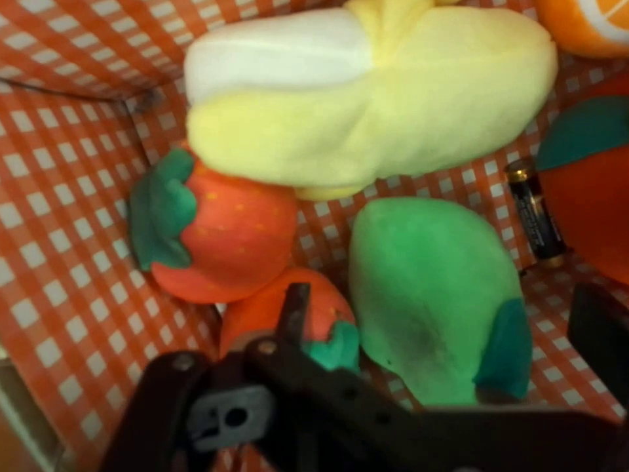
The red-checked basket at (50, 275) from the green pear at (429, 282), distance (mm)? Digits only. 103
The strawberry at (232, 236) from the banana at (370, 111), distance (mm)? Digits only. 52
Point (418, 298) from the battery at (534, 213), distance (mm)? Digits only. 81
